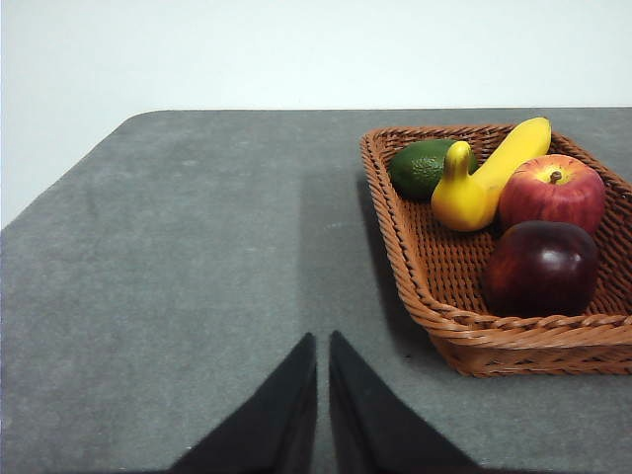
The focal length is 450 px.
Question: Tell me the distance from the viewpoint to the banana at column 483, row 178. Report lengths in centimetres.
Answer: 35.8 centimetres

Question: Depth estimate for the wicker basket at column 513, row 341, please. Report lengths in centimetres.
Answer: 21.1 centimetres

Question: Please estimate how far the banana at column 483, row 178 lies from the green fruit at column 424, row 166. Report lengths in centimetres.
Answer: 5.7 centimetres

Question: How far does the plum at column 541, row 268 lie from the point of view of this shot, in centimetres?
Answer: 25.6 centimetres

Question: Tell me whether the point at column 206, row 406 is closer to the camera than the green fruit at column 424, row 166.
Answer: Yes

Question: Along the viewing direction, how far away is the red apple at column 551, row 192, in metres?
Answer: 0.308 metres

